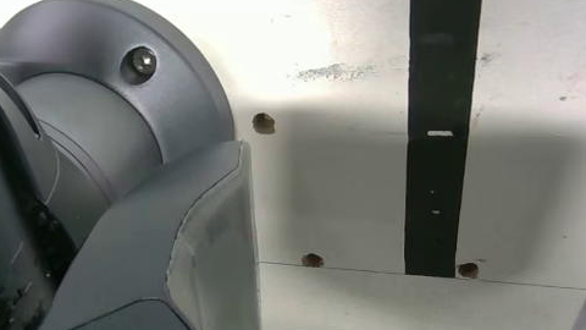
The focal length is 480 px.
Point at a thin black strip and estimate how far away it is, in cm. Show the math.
Location: (443, 81)
Edge pixels: (408, 85), (473, 86)
Apparent span = sqrt((473 - 408)**2 + (86 - 85)**2) = 65 px
True span ~ 2.0 cm
Distance = focal length * true span / apparent span = 480 * 2.0 / 65 = 14.8 cm
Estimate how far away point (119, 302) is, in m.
0.07
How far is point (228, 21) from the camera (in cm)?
16.2
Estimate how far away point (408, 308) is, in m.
0.22
